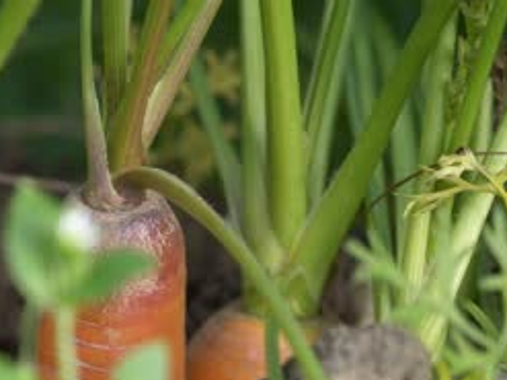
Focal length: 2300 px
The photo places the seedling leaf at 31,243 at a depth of 14.7 inches.
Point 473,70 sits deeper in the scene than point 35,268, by 5.4 inches.
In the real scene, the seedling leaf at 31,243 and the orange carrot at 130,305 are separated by 6.1 inches, point to point.
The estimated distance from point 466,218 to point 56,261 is 6.6 inches.
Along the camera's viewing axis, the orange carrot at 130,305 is 20.7 inches out.
